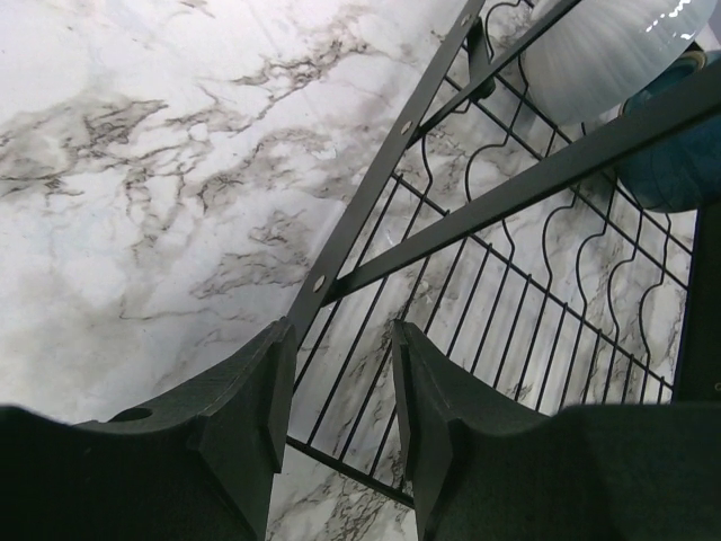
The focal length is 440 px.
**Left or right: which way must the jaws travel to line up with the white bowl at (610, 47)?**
Right.

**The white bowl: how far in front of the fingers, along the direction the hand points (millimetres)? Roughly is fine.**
Roughly 193 millimeters.

